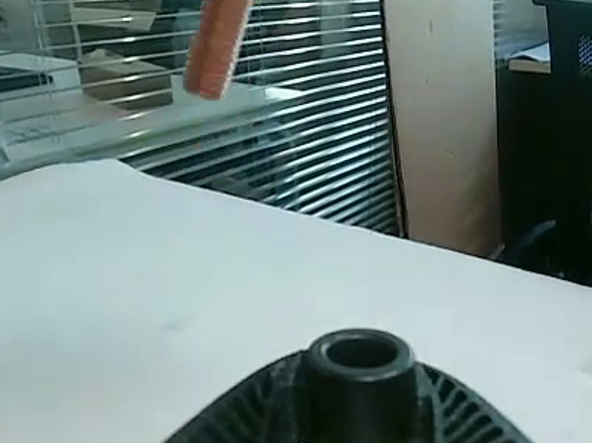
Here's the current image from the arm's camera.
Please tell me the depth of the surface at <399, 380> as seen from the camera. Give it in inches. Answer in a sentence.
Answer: Seen from the camera, the surface at <399, 380> lies at a depth of 4.6in.
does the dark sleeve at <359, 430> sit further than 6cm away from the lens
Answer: Yep
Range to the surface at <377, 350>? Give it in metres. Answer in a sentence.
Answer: The surface at <377, 350> appears at a camera distance of 0.127m.
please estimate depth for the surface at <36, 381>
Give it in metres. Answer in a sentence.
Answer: The surface at <36, 381> is at a depth of 0.384m.
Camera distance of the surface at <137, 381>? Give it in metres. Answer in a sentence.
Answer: The camera is separated from the surface at <137, 381> by 0.377m.
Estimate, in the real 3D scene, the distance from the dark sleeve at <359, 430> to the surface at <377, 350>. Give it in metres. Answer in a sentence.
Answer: The estimated distance from the surface at <377, 350> to the dark sleeve at <359, 430> is 0.017m.
